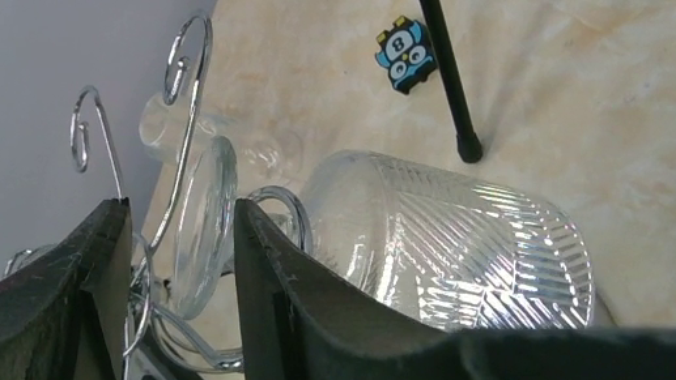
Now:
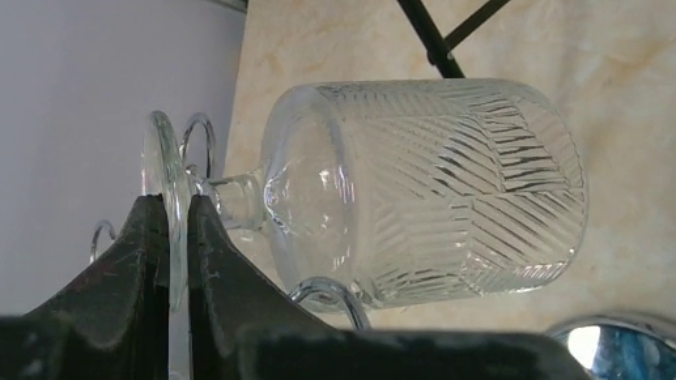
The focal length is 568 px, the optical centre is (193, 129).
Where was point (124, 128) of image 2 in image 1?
[106, 6]
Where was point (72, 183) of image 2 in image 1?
[47, 51]
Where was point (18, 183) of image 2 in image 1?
out of view
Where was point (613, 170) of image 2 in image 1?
[551, 124]
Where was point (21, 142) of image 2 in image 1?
[1, 2]
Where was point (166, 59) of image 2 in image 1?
out of view
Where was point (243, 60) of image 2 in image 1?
out of view
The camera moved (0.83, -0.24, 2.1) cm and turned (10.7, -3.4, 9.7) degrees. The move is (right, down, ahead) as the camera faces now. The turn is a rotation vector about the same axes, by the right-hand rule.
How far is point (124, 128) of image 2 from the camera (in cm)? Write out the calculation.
Same point in image 1: (106, 6)
Lens distortion: small
Corrected for the turn = (106, 6) rotated by (-10.7, 3.4, -9.7) degrees = (131, 127)
Parallax in x = 131 − 124 = 7 px, too small to triangulate
Estimated depth ≈ 87.9 cm
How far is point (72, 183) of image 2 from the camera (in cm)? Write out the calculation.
Same point in image 1: (47, 51)
Lens distortion: small
Corrected for the turn = (47, 51) rotated by (-10.7, 3.4, -9.7) degrees = (81, 180)
Parallax in x = 81 − 72 = 9 px, too small to triangulate
Estimated depth ≈ 83.5 cm
